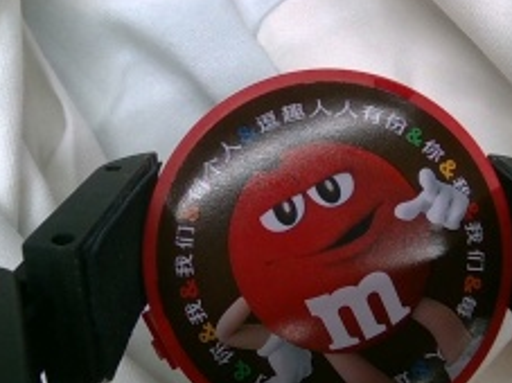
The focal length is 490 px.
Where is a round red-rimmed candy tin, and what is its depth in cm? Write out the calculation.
Position in the image: (330, 260)
Edges: (145, 255), (510, 255)
Span in the image = 510 - 145 = 365 px
Real span: about 6.1 cm
Depth = focal length * real span / span in the image = 490 * 6.1 / 365 = 8.2 cm
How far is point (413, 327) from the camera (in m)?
0.080
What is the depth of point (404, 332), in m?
0.080
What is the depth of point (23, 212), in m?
0.141
